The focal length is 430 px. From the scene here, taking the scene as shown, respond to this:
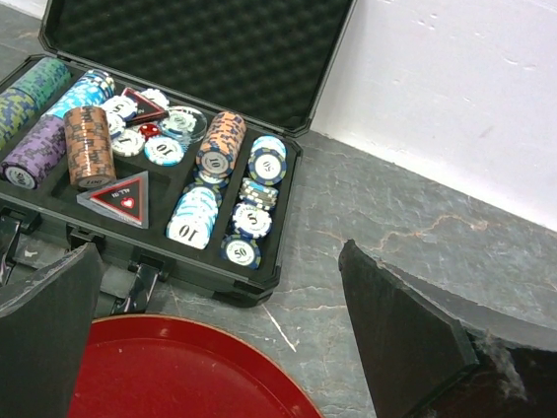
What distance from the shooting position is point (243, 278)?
35.8cm

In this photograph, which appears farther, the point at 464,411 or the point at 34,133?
the point at 34,133

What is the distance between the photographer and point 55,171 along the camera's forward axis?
36.1cm

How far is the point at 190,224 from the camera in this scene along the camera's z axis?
381mm

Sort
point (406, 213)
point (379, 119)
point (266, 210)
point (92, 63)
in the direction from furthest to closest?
1. point (379, 119)
2. point (406, 213)
3. point (92, 63)
4. point (266, 210)

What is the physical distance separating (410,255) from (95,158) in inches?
14.39

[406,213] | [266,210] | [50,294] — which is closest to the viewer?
[50,294]

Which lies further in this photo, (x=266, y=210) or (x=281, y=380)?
(x=266, y=210)

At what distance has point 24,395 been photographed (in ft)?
0.283

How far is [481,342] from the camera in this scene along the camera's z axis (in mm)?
74

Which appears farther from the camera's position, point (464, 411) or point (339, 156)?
point (339, 156)

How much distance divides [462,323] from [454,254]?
0.497 meters

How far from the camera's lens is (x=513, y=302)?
20.68 inches

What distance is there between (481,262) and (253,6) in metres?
0.410

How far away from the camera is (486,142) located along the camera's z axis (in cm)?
60.7

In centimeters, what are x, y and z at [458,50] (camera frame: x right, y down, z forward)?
(21.5, -19.1, 53.9)

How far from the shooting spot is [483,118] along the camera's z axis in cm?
58.8

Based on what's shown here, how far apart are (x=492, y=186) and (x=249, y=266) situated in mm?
427

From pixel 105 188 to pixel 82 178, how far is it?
1.03 inches

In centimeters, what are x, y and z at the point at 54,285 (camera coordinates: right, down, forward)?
(-5.7, 2.0, 10.2)

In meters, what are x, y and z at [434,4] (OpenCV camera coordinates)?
(0.177, -0.236, 0.512)

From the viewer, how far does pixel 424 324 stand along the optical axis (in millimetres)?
93

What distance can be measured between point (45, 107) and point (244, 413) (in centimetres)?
34.4
